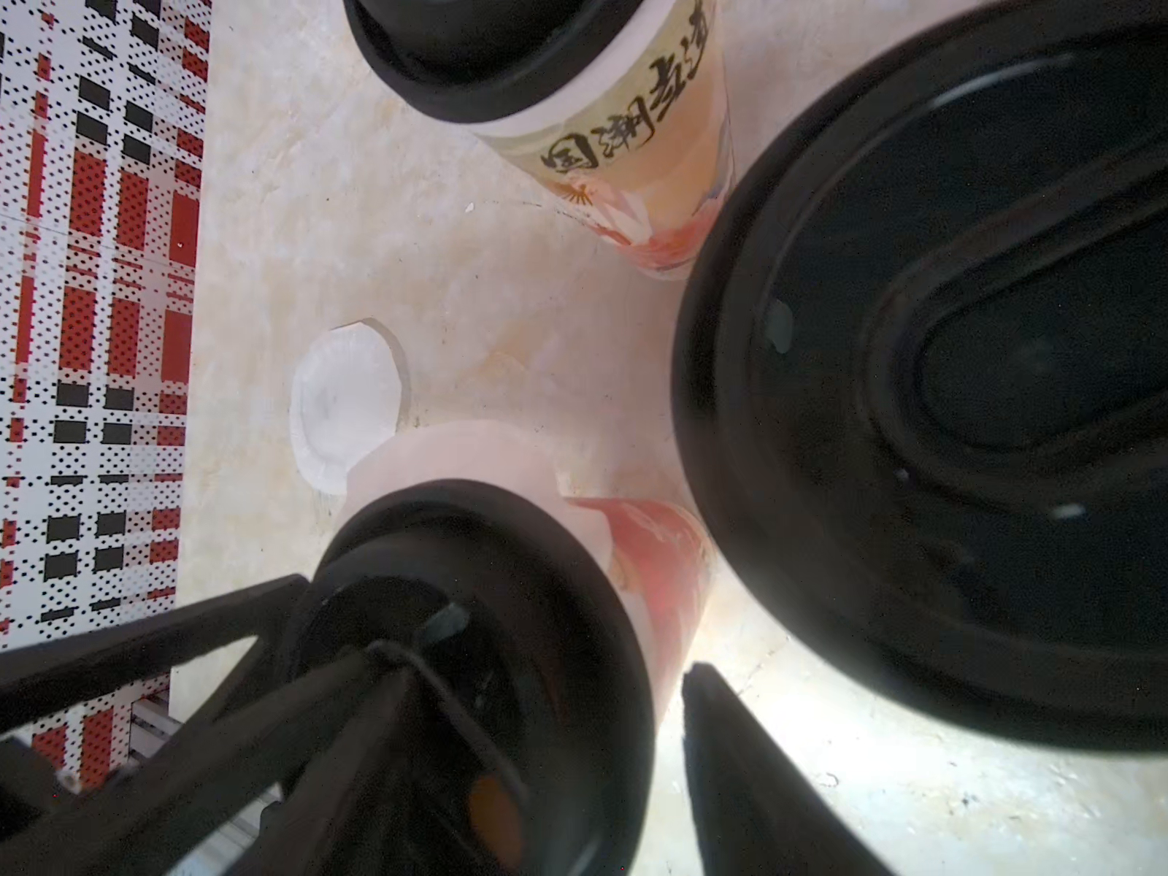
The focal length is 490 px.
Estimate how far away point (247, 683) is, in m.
0.119
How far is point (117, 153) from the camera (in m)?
0.460
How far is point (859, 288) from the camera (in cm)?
6.3
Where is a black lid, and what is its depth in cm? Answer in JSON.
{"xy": [539, 661], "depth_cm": 7.9}
